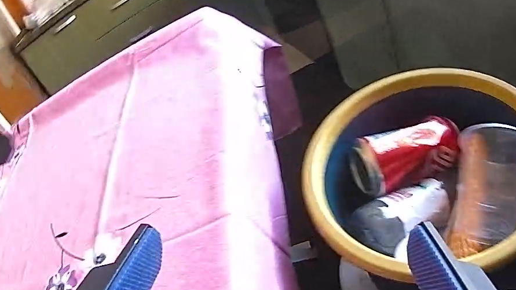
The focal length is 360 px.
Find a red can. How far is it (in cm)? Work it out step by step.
Location: (387, 161)
Edge pixels: (398, 129), (414, 182)
Size in pixels = √((414 − 398)² + (182 − 129)²) = 55 px
Actual size ≈ 5.4 cm
Depth = focal length × actual size / size in pixels = 360 × 5.4 / 55 = 35.3 cm
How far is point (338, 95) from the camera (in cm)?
137.2
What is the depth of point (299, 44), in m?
1.626
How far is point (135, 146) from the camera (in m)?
0.377
